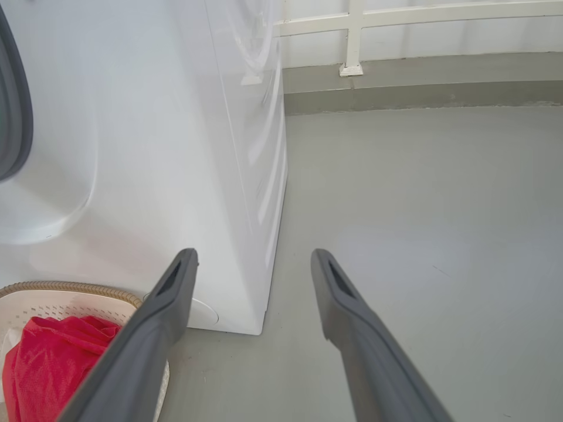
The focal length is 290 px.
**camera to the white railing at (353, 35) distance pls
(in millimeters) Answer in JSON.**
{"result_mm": 986}

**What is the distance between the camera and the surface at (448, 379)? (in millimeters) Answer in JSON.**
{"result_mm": 400}

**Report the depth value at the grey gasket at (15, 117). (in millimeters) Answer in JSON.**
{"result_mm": 220}

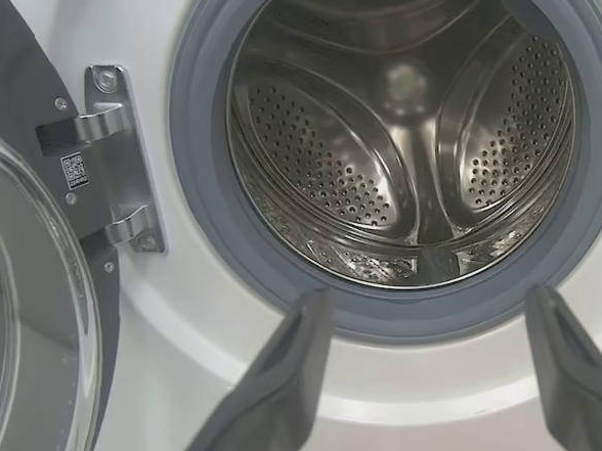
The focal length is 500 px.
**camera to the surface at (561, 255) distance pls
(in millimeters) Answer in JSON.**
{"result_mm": 374}

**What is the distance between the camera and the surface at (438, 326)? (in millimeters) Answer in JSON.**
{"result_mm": 423}

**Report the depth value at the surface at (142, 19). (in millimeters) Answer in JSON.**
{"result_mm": 371}

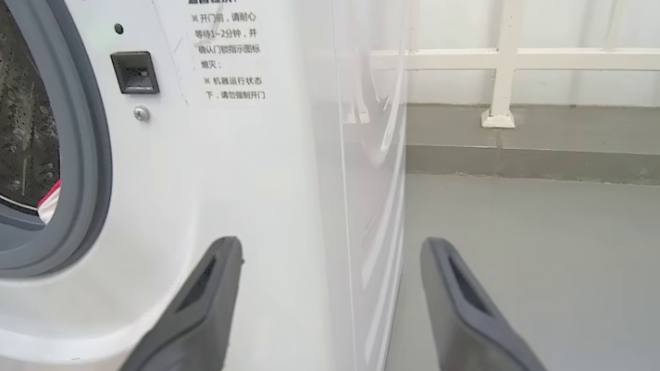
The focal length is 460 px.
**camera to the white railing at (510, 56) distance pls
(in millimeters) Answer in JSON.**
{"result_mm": 1060}

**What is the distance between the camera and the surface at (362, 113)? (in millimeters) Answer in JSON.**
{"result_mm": 320}

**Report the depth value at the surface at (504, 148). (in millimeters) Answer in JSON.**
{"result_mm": 1035}

